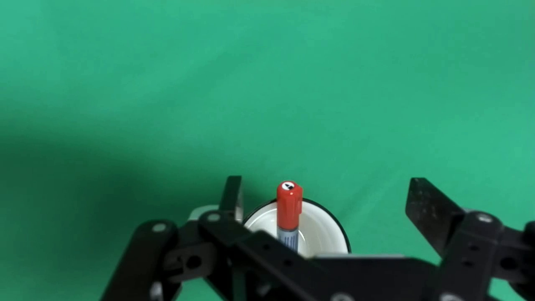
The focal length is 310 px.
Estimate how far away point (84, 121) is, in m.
0.31
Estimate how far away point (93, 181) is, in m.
0.30
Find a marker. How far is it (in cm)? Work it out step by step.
Position in the image: (289, 189)
Opposite edges: (277, 215), (298, 216)
Size in pixels = √((298 − 277)² + (216 − 215)²) = 21 px
Real size ≈ 1.6 cm
Depth = focal length × real size / size in pixels = 310 × 1.6 / 21 = 23.6 cm
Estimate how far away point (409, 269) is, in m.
0.09
